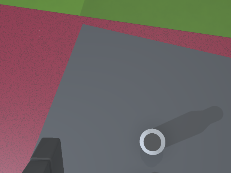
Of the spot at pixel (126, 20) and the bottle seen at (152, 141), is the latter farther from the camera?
no
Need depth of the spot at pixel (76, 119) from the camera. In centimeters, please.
roughly 49.9cm
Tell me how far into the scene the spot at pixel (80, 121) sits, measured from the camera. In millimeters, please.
roughly 496mm
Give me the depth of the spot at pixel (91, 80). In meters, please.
roughly 0.516m
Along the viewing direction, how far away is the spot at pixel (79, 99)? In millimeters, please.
roughly 510mm
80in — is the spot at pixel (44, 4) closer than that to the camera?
yes
